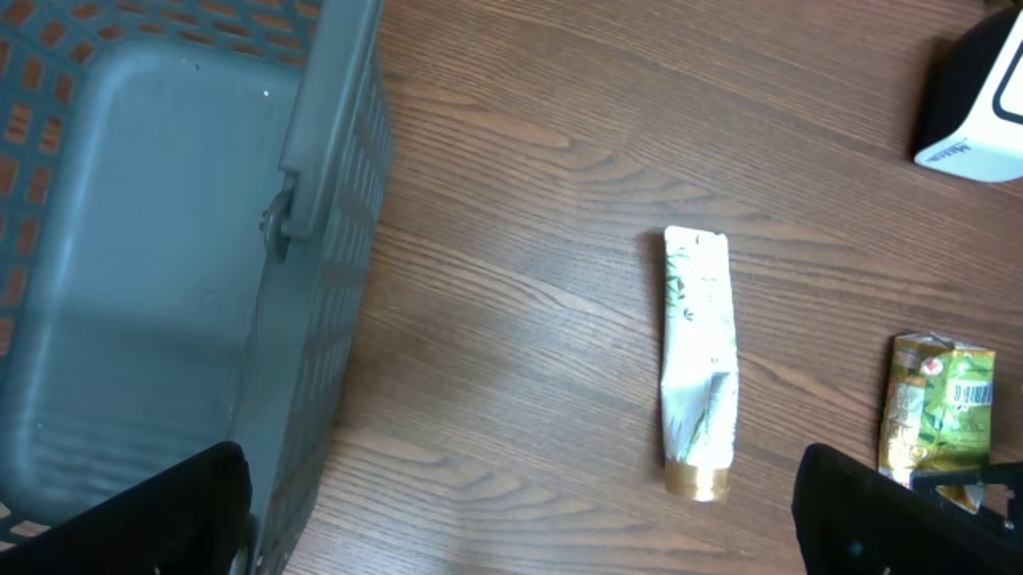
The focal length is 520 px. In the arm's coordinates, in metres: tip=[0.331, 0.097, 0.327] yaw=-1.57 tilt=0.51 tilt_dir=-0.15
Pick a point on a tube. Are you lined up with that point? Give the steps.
Tube: at (700, 353)
Spot straight below the gripper: (478, 347)
Offset right in the picture ≈ 0.171 m
Offset up in the picture ≈ -0.002 m
Picture right, in the arm's axes = (cos(yaw), sin(yaw)) = (cos(-1.57), sin(-1.57)) = (0.001, -1.000)
Picture up, in the arm's axes = (-sin(yaw), cos(yaw)) = (1.000, 0.001)
Move = offset right * picture right + offset up * picture up = 0.171 * (0.001, -1.000) + (-0.002) * (1.000, 0.001) = (-0.002, -0.171) m
Target = tip + move = (0.331, 0.097) + (-0.002, -0.171) = (0.329, -0.074) m
Distance to move = sqrt((-0.002)^2 + (-0.171)^2) = 0.171 m
Lined up (within 0.02 m)? 0.171 >= 0.02, so no
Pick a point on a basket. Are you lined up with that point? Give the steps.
Basket: at (197, 126)
Spot straight below the gripper: (478, 347)
Offset right in the picture ≈ -0.223 m
Offset up in the picture ≈ 0.173 m
Picture right, in the arm's axes = (cos(yaw), sin(yaw)) = (cos(-1.57), sin(-1.57)) = (0.001, -1.000)
Picture up, in the arm's axes = (-sin(yaw), cos(yaw)) = (1.000, 0.001)
Move = offset right * picture right + offset up * picture up = -0.223 * (0.001, -1.000) + 0.173 * (1.000, 0.001) = (0.173, 0.223) m
Target = tip + move = (0.331, 0.097) + (0.173, 0.223) = (0.504, 0.320) m
Distance to move = sqrt(0.173^2 + 0.223^2) = 0.282 m
Lined up (within 0.02 m)? 0.282 >= 0.02, so no
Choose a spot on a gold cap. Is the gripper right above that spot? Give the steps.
Gold cap: at (697, 484)
Spot straight below the gripper: (478, 347)
Offset right in the picture ≈ 0.166 m
Offset up in the picture ≈ -0.101 m
Picture right, in the arm's axes = (cos(yaw), sin(yaw)) = (cos(-1.57), sin(-1.57)) = (0.001, -1.000)
Picture up, in the arm's axes = (-sin(yaw), cos(yaw)) = (1.000, 0.001)
Move = offset right * picture right + offset up * picture up = 0.166 * (0.001, -1.000) + (-0.101) * (1.000, 0.001) = (-0.101, -0.166) m
Target = tip + move = (0.331, 0.097) + (-0.101, -0.166) = (0.230, -0.069) m
Distance to move = sqrt((-0.101)^2 + (-0.166)^2) = 0.194 m
Lined up (within 0.02 m)? 0.194 >= 0.02, so no
